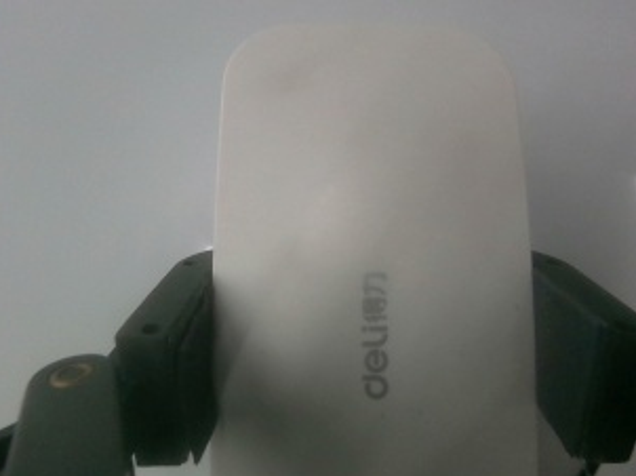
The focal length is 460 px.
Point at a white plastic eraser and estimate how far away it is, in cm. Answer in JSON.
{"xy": [371, 262], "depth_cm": 8.8}
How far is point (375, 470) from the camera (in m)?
0.08
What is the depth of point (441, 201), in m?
0.09
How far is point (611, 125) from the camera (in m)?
0.12
